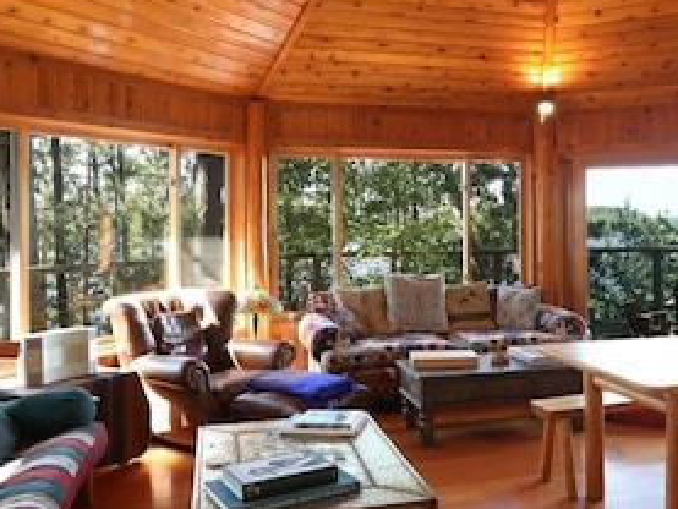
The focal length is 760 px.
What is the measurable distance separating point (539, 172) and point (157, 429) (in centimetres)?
379

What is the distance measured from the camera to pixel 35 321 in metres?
5.24

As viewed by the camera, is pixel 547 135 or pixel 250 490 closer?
pixel 250 490

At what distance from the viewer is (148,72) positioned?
5721 mm

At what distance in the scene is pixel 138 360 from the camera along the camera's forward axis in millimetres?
4849

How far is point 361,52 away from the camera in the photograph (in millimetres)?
6107

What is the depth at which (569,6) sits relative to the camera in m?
5.69

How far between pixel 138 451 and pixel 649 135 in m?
4.74

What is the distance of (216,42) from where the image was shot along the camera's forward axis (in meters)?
5.65

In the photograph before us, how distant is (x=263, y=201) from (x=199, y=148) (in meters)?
0.67

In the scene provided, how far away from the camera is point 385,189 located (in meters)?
6.82

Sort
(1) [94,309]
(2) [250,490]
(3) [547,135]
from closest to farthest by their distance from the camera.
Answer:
(2) [250,490] → (1) [94,309] → (3) [547,135]

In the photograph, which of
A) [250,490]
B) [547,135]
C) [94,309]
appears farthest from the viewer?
[547,135]

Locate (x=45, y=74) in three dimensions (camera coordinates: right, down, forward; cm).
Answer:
(-187, -118, 517)

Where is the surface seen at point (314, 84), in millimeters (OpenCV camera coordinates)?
(-179, -1439, 6398)

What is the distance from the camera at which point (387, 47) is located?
6066mm

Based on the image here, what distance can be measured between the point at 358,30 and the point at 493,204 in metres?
2.09

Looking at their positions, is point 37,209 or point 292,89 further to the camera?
point 292,89

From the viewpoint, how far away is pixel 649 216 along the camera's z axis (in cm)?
646

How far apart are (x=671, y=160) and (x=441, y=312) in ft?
7.95

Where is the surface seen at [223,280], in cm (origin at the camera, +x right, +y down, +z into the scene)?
(-91, 20, 649)

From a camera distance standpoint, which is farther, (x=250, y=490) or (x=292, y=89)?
(x=292, y=89)

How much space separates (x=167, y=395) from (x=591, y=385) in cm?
246
